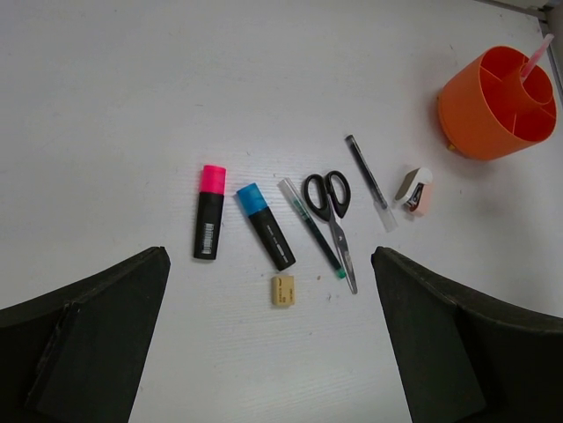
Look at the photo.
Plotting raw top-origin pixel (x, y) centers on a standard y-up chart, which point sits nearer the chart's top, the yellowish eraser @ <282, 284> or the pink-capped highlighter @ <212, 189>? the yellowish eraser
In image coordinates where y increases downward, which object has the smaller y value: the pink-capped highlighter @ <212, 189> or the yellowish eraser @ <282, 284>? the pink-capped highlighter
